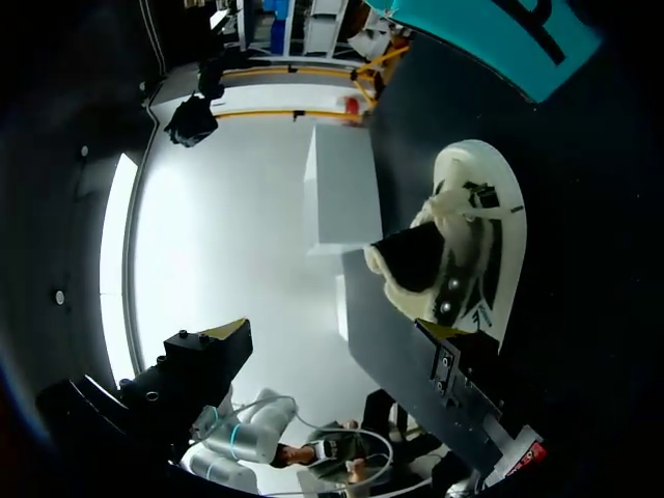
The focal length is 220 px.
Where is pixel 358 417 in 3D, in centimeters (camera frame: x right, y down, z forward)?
(21.2, 147.2, 145.7)

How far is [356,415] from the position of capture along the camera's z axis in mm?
1460

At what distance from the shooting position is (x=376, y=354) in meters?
0.515

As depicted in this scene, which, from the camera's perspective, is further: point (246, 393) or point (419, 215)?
point (246, 393)

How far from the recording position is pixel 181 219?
150.4 centimetres

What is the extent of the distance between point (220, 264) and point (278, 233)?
0.513 meters

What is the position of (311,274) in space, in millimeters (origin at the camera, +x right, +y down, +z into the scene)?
(-166, 207, 1630)

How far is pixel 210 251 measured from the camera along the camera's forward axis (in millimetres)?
1510

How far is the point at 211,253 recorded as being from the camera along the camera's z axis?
1509mm

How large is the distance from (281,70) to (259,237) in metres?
1.539

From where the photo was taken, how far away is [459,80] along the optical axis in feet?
0.599

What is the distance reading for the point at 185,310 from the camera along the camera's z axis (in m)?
1.385

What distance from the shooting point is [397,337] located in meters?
0.402

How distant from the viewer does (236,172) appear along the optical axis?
166.6 cm

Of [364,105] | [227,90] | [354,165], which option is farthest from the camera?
[364,105]

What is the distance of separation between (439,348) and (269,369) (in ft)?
5.598

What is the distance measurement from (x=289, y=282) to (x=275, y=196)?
0.692 metres

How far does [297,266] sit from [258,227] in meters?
0.421

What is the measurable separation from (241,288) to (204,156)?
1261mm

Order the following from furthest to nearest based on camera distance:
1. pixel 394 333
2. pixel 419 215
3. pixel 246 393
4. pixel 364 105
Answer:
1. pixel 364 105
2. pixel 246 393
3. pixel 394 333
4. pixel 419 215

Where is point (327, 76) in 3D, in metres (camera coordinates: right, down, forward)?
(-0.067, -1.751, 1.754)

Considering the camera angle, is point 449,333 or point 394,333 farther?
point 394,333

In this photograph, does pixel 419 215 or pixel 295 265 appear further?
pixel 295 265
